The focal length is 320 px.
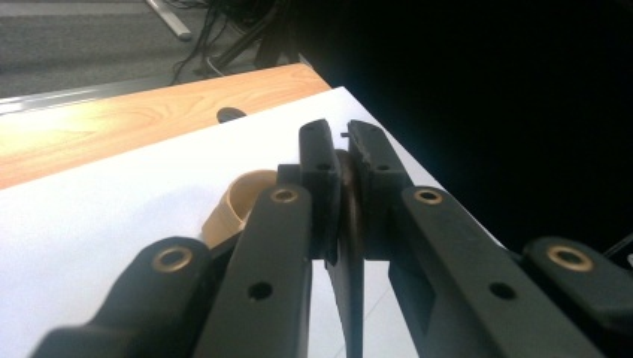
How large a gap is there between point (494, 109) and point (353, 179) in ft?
3.358

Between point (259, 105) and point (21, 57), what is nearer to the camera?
point (259, 105)

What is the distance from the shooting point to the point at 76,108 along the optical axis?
1.215 feet

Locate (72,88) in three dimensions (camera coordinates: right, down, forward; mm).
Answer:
(-831, -308, 1098)

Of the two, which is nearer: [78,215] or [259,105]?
[78,215]

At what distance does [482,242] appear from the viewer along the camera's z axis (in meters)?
0.063

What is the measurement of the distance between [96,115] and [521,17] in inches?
40.39

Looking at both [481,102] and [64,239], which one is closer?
[64,239]

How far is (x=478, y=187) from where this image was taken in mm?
1021

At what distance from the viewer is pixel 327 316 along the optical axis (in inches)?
13.21

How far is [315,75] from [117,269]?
1.657ft

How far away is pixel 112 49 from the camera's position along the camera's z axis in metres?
1.283

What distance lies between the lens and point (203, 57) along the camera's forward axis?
1499 millimetres

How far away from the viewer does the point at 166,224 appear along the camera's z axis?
318mm

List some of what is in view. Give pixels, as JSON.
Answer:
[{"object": "cup", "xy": [236, 205]}]

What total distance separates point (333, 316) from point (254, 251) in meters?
0.308

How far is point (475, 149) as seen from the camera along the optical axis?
1.007 metres

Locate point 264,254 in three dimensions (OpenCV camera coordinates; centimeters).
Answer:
(-0.9, 1.4, 6.1)
